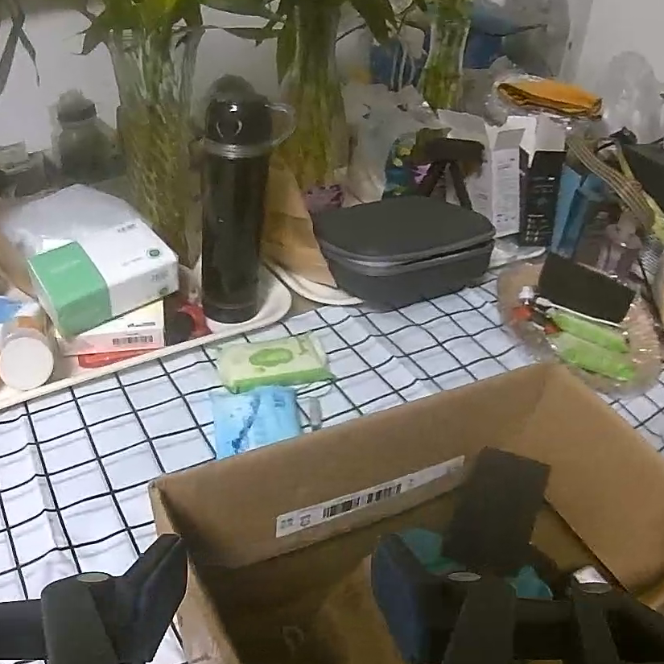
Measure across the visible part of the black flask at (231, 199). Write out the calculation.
True size ~ 6.3 cm
Endpoints: (202, 196), (265, 203)
Size in the image = sqrt((265 - 202)**2 + (203 - 196)**2) = 63 px
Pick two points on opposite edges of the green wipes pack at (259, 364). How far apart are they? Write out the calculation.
True size ~ 10.6 cm
Endpoints: (217, 369), (325, 357)
Size in the image = sqrt((325 - 217)**2 + (369 - 357)**2) = 109 px
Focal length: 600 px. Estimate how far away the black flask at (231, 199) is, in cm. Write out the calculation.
Distance from the camera = focal length * true size / size in the image = 600 * 6.3 / 63 = 60.0 cm
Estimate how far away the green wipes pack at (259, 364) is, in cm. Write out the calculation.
Distance from the camera = focal length * true size / size in the image = 600 * 10.6 / 109 = 58.3 cm
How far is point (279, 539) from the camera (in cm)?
32.8
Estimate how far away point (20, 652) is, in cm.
8.5
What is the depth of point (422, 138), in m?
0.761
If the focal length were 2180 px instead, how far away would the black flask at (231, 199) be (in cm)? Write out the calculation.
Distance from the camera = focal length * true size / size in the image = 2180 * 6.3 / 63 = 218.0 cm
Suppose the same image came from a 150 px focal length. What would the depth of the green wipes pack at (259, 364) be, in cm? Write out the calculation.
Distance from the camera = focal length * true size / size in the image = 150 * 10.6 / 109 = 14.6 cm
